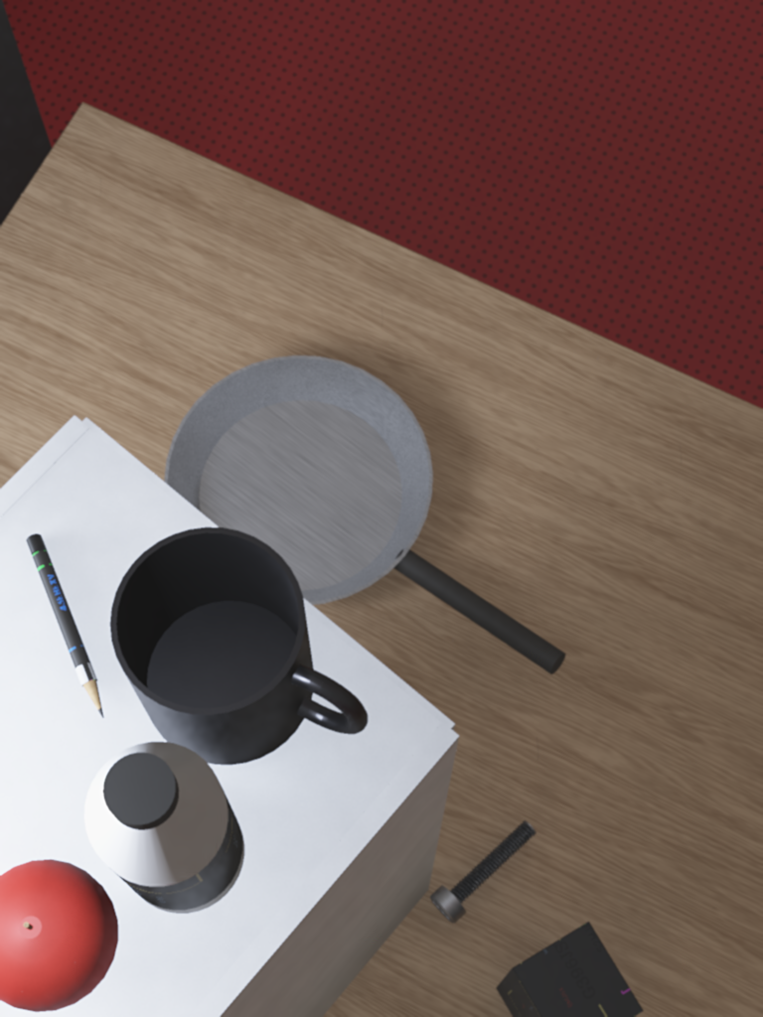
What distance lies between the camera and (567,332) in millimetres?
1626

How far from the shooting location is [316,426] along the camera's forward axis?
158.8 centimetres

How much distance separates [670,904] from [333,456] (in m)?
0.497

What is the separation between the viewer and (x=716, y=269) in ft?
7.852

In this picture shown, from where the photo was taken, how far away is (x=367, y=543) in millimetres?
1549

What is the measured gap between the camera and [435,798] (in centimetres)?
99.2

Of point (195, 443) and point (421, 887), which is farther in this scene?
point (195, 443)

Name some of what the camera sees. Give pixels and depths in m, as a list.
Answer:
- pan [325,482]: 1.569 m
- mug [223,647]: 0.893 m

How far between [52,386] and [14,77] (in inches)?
13.57

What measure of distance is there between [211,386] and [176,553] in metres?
0.806

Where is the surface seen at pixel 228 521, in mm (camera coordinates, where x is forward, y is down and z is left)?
(1556, 12, 140)

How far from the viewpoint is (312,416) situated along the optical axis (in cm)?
159.2

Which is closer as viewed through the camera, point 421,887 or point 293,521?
point 421,887

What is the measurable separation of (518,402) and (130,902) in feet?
2.767

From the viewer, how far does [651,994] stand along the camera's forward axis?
55.85 inches

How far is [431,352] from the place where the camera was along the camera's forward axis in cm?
161.9

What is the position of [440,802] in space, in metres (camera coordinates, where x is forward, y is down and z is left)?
(1.035, 0.178, -0.036)

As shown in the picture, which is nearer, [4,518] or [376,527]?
[4,518]
